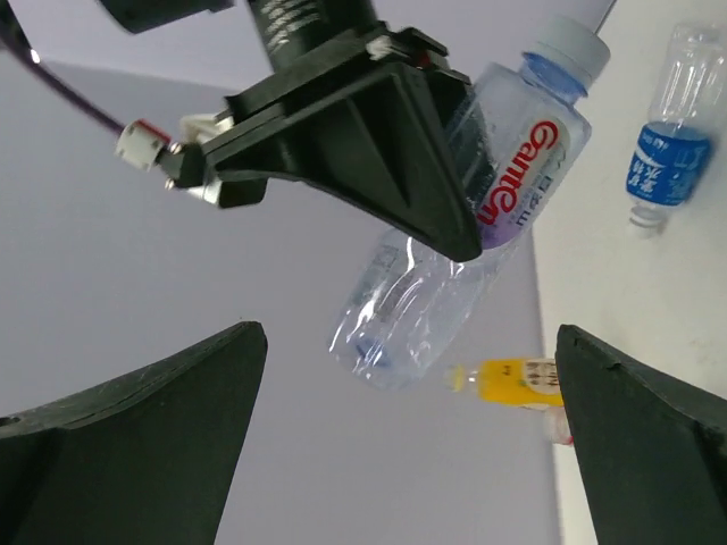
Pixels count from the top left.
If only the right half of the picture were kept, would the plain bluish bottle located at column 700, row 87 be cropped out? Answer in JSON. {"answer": "no"}
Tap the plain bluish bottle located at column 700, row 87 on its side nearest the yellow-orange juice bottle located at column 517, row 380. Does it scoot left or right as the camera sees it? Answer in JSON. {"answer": "right"}
